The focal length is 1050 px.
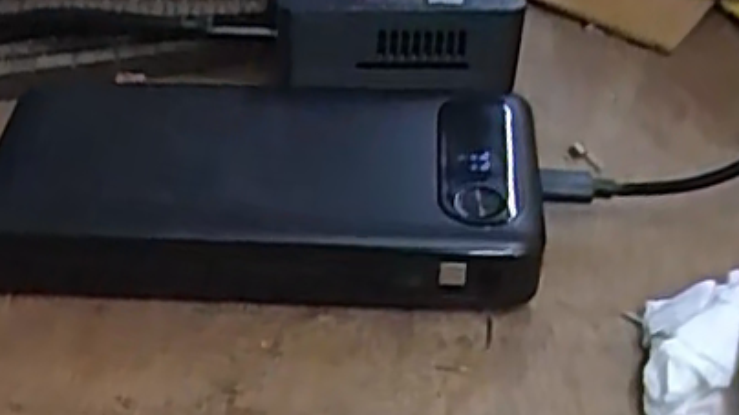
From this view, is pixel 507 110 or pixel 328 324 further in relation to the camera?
pixel 507 110

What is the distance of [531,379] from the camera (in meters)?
0.264

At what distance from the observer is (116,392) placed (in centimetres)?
25.8

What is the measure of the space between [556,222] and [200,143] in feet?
0.344

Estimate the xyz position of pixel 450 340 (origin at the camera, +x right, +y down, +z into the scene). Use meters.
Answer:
(0.021, 0.035, 0.274)

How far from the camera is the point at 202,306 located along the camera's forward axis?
0.917 ft

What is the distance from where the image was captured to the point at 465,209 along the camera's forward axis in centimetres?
27.3

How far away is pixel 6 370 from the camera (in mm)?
265

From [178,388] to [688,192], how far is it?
153 millimetres

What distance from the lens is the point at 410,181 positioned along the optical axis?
0.276 meters

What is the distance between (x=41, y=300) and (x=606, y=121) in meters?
0.183

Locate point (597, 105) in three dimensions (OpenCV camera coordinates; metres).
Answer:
(0.075, -0.034, 0.348)

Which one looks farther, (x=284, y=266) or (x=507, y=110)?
(x=507, y=110)

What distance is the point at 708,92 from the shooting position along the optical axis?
36.2cm

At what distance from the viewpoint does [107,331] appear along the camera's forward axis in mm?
275

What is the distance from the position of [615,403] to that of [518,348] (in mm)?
29

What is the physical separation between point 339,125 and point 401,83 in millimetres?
26

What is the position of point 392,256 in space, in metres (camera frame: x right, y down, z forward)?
(0.006, 0.013, 0.268)

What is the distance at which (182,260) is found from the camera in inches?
10.68

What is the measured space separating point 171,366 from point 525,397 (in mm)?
89

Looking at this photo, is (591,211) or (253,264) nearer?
(253,264)
